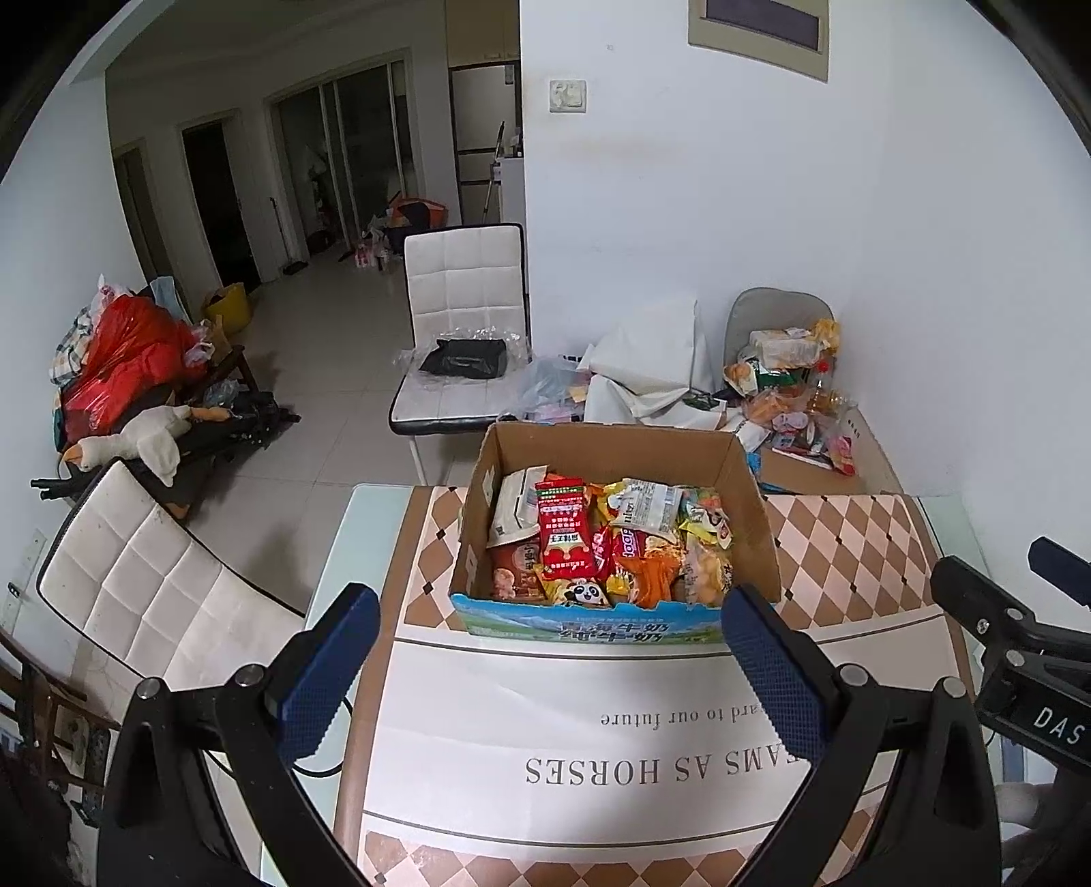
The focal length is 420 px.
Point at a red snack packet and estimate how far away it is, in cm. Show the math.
Location: (562, 506)
Edge pixels: (539, 531), (588, 527)
Size in pixels = sqrt((588 - 539)**2 + (531 - 527)**2) = 49 px
True size ~ 6.1 cm
Depth = focal length * true size / size in pixels = 420 * 6.1 / 49 = 52.3 cm
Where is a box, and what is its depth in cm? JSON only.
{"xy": [600, 454], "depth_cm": 57.5}
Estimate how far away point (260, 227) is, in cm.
341.8
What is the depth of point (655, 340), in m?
1.197
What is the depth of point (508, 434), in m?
0.564
